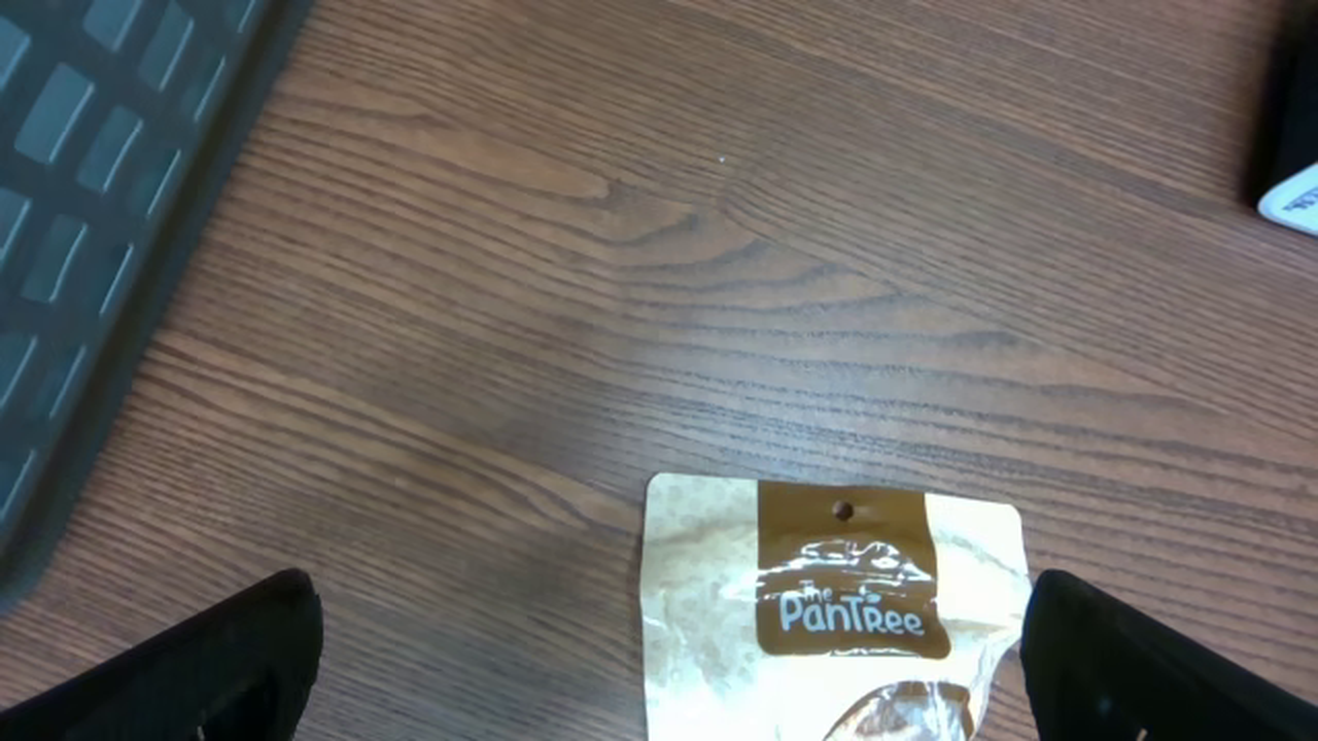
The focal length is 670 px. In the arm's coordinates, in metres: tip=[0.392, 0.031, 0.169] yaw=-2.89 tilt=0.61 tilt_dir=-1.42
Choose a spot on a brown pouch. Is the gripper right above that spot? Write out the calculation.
Brown pouch: at (835, 597)
Going straight down, the gripper lands at: (625, 519)
Offset right in the image: about 0.077 m
Offset up in the image: about -0.027 m
Image right, in the arm's axes = (cos(yaw), sin(yaw)) = (cos(-2.89), sin(-2.89)) = (-0.969, -0.249)
Image up, in the arm's axes = (-sin(yaw), cos(yaw)) = (0.249, -0.969)
Move = offset right * image right + offset up * image up = 0.077 * (-0.969, -0.249) + (-0.027) * (0.249, -0.969) = (-0.081, 0.007) m
New position = tip + move = (0.392, 0.031) + (-0.081, 0.007) = (0.311, 0.038) m
Length of the move = sqrt((-0.081)^2 + 0.007^2) = 0.081 m
Lined up (within 0.02 m)? 0.081 >= 0.02, so no
